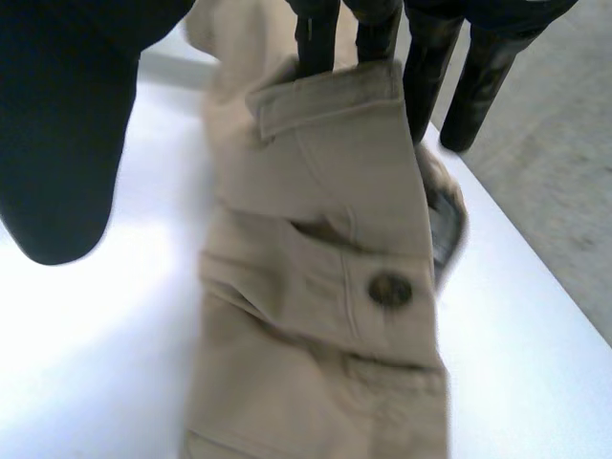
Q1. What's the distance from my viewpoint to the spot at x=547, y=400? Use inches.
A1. 19.3 inches

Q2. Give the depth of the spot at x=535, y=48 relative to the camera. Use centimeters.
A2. 64.2 centimeters

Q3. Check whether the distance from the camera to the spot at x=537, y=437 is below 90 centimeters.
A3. yes

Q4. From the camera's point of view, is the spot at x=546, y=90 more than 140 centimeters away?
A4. no

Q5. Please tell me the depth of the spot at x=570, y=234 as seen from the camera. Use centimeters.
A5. 63.5 centimeters

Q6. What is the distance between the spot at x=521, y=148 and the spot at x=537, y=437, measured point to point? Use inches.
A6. 18.5 inches

